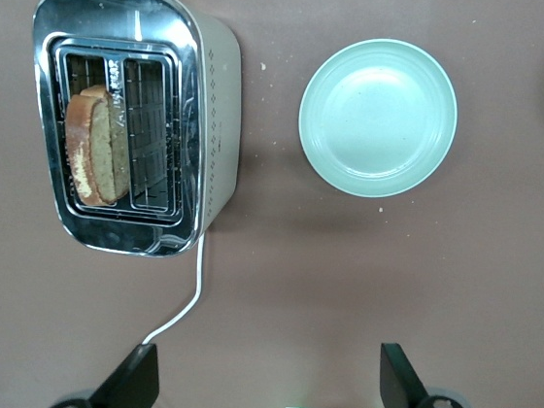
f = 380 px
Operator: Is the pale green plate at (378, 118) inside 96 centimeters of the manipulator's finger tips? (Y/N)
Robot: Y.
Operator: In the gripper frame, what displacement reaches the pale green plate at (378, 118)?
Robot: 12.0 centimeters to the right; 15.3 centimeters up; 34.6 centimeters forward.
